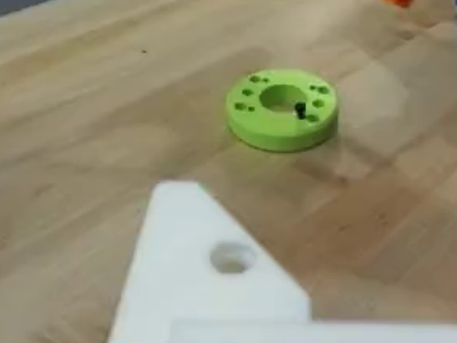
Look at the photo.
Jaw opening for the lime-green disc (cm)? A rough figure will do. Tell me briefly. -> Around 9 cm, I'd say.
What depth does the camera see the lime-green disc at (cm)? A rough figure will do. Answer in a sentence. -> I'd estimate 44 cm.
